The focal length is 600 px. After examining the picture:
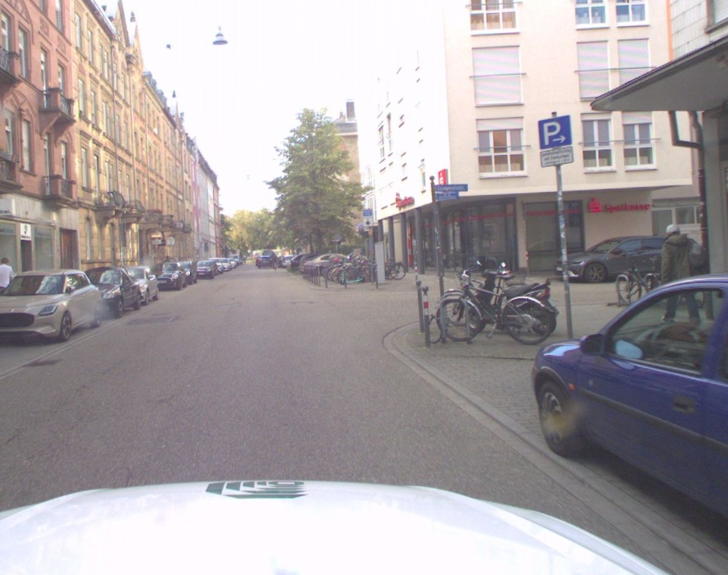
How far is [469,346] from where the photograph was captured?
9656mm

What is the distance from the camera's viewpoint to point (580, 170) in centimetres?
2491

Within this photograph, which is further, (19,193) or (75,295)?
(19,193)

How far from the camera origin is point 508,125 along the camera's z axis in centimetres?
2443

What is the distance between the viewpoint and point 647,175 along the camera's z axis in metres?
25.4

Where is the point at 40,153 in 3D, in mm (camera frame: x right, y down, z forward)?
(-13121, -5339, 21953)

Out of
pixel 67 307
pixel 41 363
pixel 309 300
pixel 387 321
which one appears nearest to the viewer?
pixel 41 363

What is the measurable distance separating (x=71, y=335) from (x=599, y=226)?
22.7 meters

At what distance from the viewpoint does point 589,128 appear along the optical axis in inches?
984

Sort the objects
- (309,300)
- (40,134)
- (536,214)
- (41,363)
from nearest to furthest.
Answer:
(41,363) < (309,300) < (40,134) < (536,214)

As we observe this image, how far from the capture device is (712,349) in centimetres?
332

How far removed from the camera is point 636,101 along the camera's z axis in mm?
10340

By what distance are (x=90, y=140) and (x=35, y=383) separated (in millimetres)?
25333

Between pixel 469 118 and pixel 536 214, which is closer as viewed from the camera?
pixel 469 118

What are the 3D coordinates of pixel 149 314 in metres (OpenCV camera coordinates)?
(-6.53, 0.80, 17.21)

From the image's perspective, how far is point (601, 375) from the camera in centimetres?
420

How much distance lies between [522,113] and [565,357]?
2145cm

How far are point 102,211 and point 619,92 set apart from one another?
2678 centimetres

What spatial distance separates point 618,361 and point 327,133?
145 feet

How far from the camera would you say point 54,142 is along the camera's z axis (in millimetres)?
23540

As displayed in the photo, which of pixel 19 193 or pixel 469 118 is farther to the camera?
pixel 469 118

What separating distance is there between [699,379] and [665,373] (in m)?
0.30

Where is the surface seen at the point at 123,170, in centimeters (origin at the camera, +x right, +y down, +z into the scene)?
(-1583, -756, 3649)
